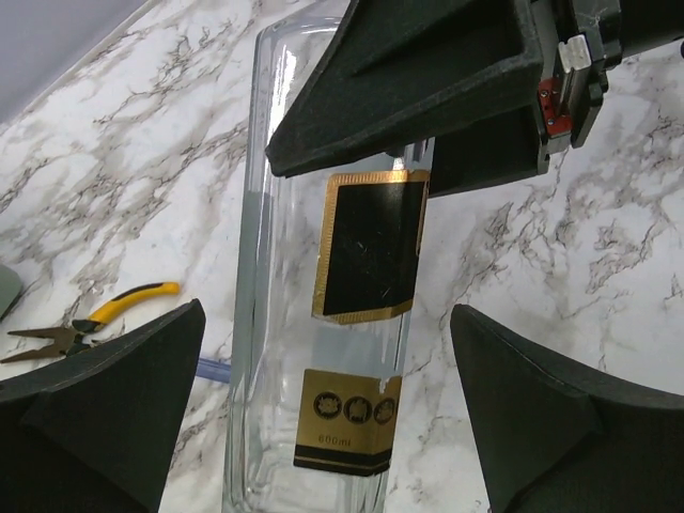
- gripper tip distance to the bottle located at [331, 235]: 3 centimetres
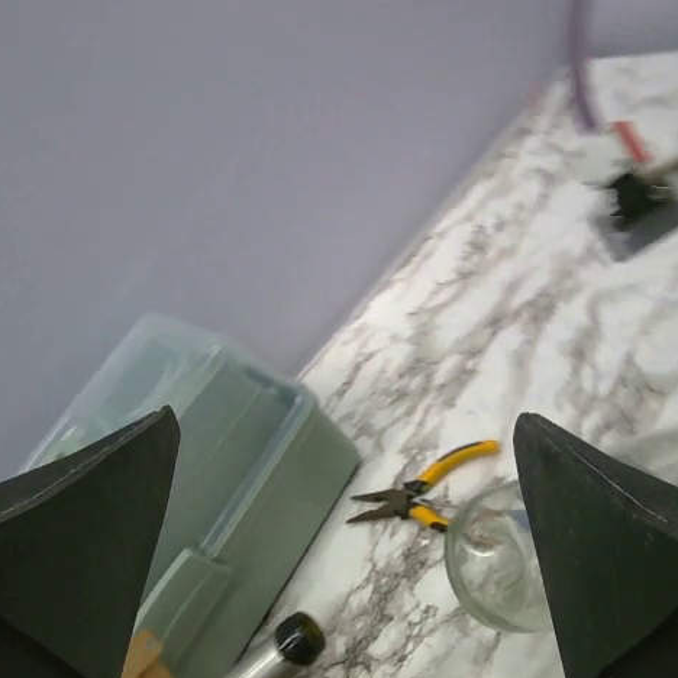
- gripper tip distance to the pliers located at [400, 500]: 39 centimetres
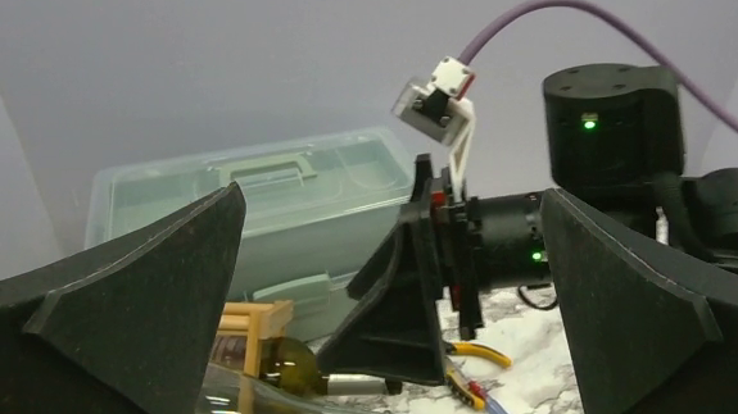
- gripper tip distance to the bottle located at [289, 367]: 38 centimetres
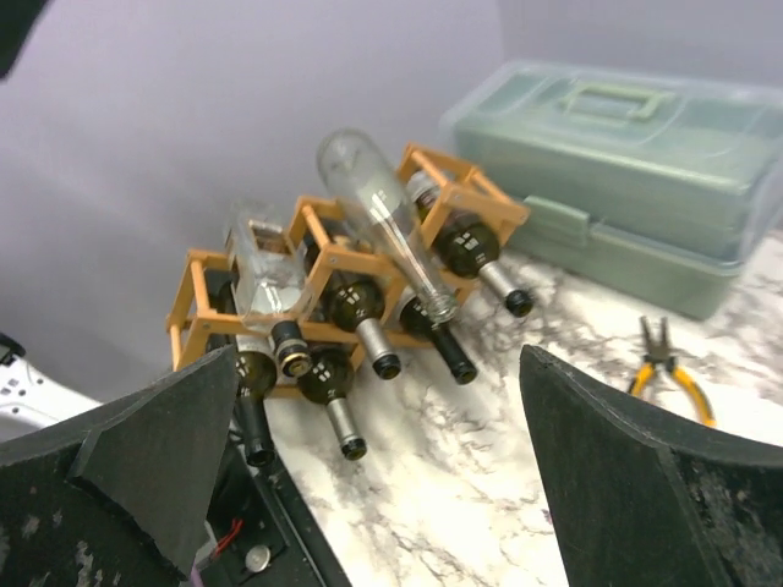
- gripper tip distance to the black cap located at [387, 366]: 34 centimetres
